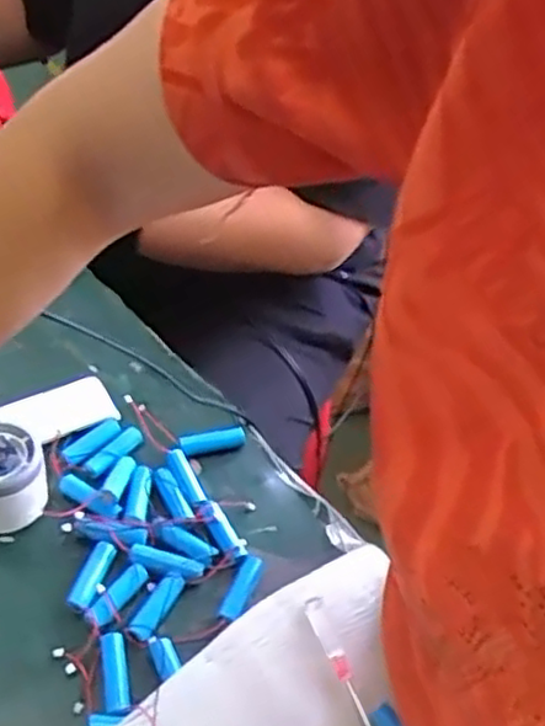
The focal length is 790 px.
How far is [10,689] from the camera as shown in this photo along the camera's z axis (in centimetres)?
43.4

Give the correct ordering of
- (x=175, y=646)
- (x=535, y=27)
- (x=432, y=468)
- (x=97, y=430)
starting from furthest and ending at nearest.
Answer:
(x=97, y=430) > (x=175, y=646) > (x=432, y=468) > (x=535, y=27)

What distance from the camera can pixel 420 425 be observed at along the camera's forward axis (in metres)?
0.256

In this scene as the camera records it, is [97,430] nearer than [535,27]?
No

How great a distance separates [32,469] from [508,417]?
342mm

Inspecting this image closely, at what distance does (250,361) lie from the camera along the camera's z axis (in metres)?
0.868

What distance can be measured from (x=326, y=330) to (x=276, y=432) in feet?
0.537

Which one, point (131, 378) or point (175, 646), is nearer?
point (175, 646)

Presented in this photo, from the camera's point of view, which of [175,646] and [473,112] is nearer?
[473,112]

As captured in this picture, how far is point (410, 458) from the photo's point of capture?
0.859 ft

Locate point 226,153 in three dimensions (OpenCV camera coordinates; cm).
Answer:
(-1.7, -7.5, 29.5)

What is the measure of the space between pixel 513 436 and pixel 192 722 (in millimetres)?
271

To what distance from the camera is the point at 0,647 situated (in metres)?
0.451

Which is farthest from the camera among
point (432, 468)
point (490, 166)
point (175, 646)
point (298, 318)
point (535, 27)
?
point (298, 318)

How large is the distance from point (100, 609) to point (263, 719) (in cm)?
11.7

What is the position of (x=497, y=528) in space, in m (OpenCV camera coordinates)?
(0.070, 0.052, 0.248)

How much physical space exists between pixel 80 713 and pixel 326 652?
0.148 m

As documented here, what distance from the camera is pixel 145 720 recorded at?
1.331 ft

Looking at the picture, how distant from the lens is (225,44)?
268 mm

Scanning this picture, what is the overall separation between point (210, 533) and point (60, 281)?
21.4 centimetres

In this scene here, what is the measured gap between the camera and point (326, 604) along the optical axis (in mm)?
485

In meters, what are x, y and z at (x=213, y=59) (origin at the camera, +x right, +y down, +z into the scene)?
(-0.020, -0.100, 0.273)

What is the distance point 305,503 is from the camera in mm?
562
